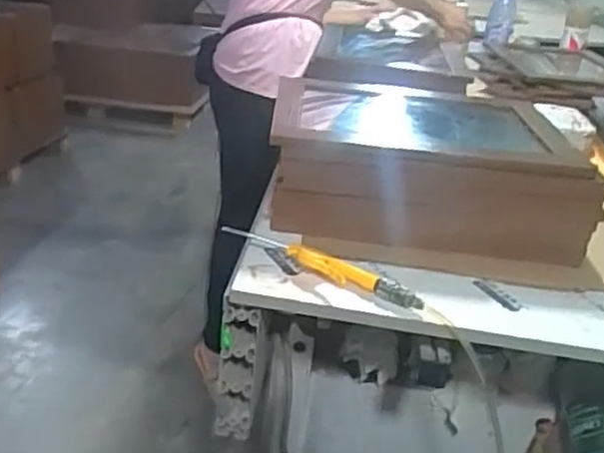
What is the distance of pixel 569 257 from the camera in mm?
1031

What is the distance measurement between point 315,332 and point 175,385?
1011 mm

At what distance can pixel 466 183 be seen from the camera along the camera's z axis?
101.6cm

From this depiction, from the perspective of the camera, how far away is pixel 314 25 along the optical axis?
6.103ft

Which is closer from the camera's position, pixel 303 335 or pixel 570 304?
pixel 570 304

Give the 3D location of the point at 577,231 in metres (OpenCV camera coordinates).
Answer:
(0.400, 0.008, 1.015)

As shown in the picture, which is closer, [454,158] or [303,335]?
[454,158]

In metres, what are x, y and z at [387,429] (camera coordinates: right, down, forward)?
(0.165, 0.391, 1.346)

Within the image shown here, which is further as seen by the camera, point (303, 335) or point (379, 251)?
point (303, 335)

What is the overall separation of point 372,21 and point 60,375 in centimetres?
143.5

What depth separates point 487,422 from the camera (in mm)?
1302

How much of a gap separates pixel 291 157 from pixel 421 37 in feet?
3.257

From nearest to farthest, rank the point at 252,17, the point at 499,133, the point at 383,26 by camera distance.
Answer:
the point at 499,133, the point at 252,17, the point at 383,26

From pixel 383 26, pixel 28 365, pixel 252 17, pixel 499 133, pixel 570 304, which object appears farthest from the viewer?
pixel 28 365

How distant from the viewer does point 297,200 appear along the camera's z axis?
1.056 m

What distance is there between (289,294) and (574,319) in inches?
15.04

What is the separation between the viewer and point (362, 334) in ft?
4.110

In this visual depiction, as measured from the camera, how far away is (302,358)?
1.303 meters

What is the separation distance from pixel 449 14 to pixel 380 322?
4.121 feet

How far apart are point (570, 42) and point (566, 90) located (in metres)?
0.644

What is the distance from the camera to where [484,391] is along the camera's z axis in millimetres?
1291

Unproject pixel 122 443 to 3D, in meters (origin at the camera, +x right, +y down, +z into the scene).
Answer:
(-0.482, 0.583, 1.871)

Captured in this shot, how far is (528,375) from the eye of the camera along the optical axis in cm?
125.3
